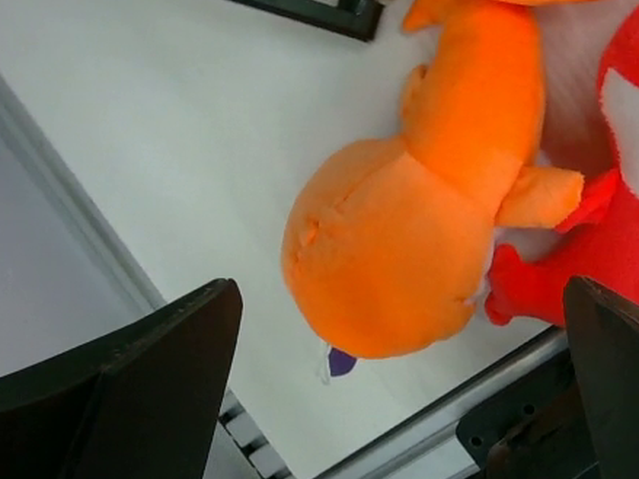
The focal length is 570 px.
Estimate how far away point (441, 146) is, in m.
0.257
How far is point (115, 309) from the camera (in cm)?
47.2
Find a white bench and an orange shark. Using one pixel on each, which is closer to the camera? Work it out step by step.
White bench: at (185, 118), depth ≈ 38.4 cm
Orange shark: at (409, 220), depth ≈ 25.0 cm
Comparison: 25.0 < 38.4
Closer: orange shark
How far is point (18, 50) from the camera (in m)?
0.419
